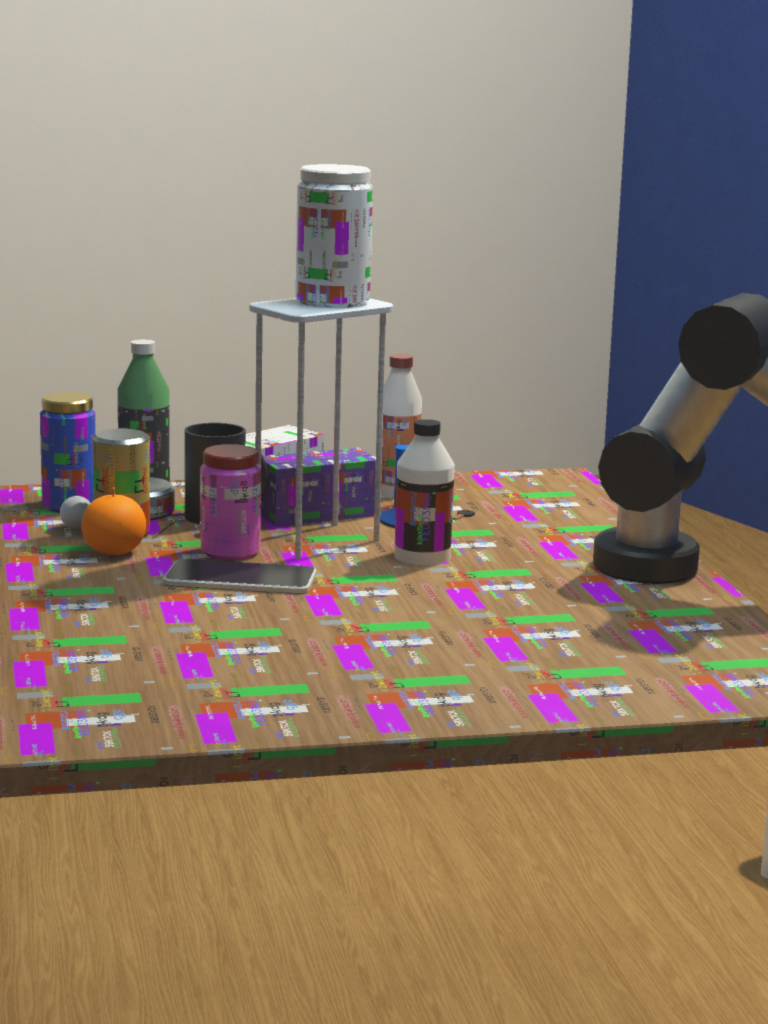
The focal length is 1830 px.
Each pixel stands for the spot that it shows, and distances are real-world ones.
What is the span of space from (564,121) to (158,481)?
11.549 feet

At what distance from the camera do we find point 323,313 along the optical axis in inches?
80.00

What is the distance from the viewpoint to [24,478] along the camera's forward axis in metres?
4.806

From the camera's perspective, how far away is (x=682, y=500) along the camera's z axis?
5.638 meters

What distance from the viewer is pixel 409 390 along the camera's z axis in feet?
7.649

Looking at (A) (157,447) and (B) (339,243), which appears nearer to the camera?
(B) (339,243)

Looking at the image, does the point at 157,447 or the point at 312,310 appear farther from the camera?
the point at 157,447

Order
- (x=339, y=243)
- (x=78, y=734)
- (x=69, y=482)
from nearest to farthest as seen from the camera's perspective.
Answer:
(x=78, y=734) → (x=339, y=243) → (x=69, y=482)

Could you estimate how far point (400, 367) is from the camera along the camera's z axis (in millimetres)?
2327

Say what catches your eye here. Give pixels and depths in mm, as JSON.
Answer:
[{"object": "ball", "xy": [73, 511], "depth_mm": 2164}]

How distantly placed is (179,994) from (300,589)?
3.627ft

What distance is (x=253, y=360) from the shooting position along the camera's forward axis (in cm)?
510.5

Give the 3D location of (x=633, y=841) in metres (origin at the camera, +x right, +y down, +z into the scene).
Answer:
(0.462, 0.611, 3.385)

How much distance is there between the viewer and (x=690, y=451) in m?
2.027

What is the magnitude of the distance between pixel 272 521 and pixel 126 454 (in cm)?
21.3

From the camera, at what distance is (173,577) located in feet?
6.550

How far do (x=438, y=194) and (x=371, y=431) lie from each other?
717mm

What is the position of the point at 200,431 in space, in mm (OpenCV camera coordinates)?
(-226, -99, 2251)
